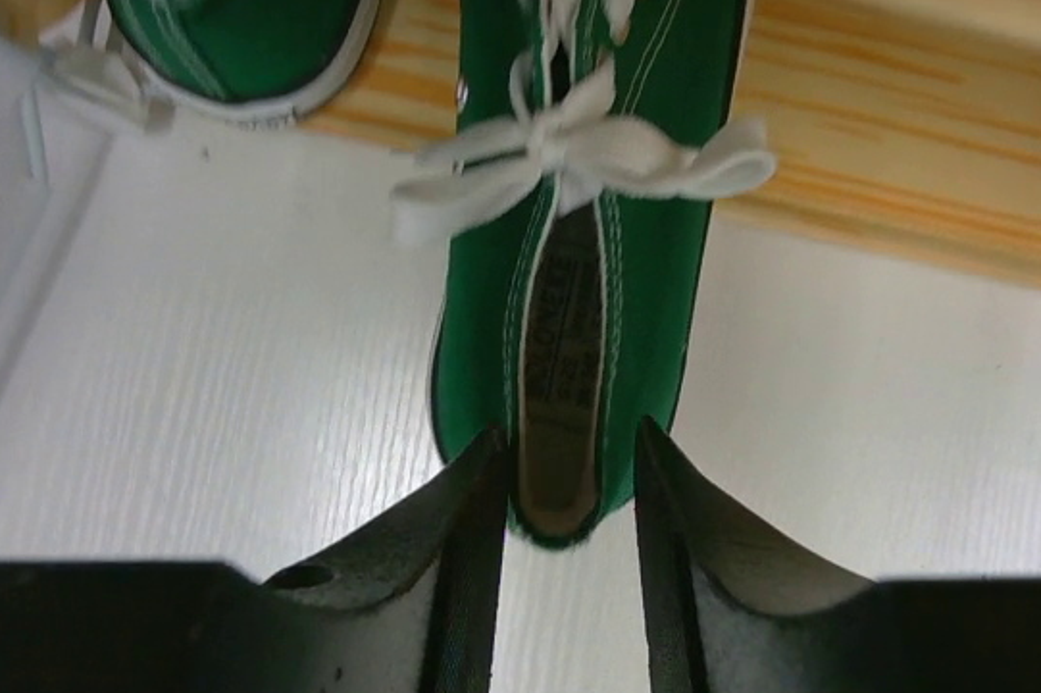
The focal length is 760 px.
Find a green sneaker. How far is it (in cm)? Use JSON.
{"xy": [574, 206], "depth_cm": 15.0}
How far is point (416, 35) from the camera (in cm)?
22.6
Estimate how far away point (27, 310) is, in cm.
23.2
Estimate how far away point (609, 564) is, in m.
0.25
